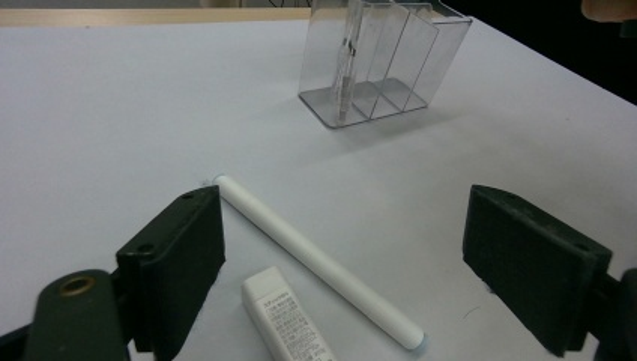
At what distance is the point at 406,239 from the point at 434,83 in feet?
0.564

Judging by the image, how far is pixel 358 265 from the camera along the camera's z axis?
0.187m

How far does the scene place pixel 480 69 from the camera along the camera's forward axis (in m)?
0.432

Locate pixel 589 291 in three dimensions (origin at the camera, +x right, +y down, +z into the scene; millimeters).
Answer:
(52, 21, 62)

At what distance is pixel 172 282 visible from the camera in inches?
2.60

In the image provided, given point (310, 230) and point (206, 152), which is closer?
point (310, 230)

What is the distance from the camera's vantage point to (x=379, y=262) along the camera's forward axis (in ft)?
0.628

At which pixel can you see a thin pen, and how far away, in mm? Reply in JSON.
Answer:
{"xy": [344, 74], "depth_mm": 238}

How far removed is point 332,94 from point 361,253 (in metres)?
0.128

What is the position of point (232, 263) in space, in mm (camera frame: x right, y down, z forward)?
(-45, 45, 173)

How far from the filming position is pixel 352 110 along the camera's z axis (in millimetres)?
268

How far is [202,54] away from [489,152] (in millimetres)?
289

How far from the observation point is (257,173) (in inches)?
8.75

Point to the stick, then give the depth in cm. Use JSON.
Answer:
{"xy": [314, 254], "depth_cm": 17.6}

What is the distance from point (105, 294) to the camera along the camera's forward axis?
0.188 ft

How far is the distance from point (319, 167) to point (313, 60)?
0.301 feet

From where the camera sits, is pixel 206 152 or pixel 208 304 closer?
pixel 208 304

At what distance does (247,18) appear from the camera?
0.453 meters

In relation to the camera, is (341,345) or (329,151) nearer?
(341,345)
